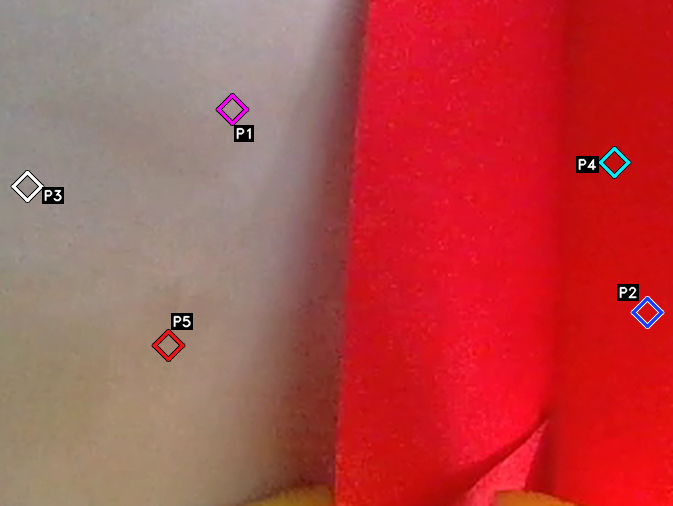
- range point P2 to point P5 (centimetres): 5.2
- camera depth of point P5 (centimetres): 7.5
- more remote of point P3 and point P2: point P2
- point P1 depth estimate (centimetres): 7.1
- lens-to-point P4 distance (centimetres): 9.2
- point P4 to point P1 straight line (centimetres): 4.4
